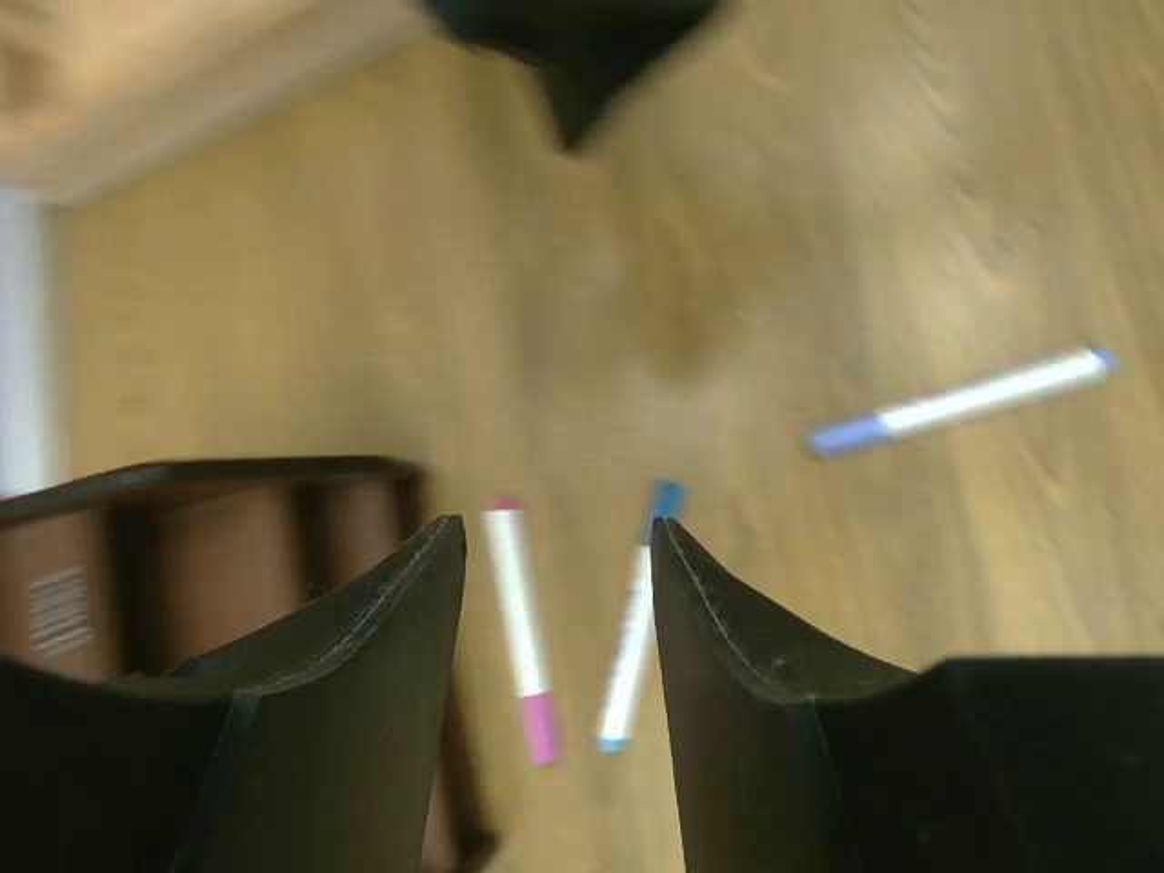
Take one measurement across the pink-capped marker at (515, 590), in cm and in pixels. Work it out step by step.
Actual span ≈ 13.0 cm
Opposite edges: (499, 496), (544, 762)
Span in pixels = √((544 - 499)² + (762 - 496)²) = 270 px
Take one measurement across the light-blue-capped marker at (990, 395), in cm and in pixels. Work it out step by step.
Actual span ≈ 13.3 cm
Opposite edges: (811, 450), (1115, 357)
Span in pixels = √((1115 - 811)² + (450 - 357)²) = 318 px
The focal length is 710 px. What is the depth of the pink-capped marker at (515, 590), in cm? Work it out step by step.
Depth = focal length × actual span / span in pixels = 710 × 13.0 / 270 = 34.2 cm
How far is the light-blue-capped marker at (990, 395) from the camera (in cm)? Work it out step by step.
Depth = focal length × actual span / span in pixels = 710 × 13.3 / 318 = 29.7 cm
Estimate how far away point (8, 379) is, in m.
0.428
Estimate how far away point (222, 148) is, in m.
0.437
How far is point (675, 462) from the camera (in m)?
0.345
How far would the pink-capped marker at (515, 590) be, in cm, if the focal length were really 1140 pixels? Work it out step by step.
Depth = focal length × actual span / span in pixels = 1140 × 13.0 / 270 = 54.9 cm
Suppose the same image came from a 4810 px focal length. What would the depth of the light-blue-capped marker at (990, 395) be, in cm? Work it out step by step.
Depth = focal length × actual span / span in pixels = 4810 × 13.3 / 318 = 201.2 cm
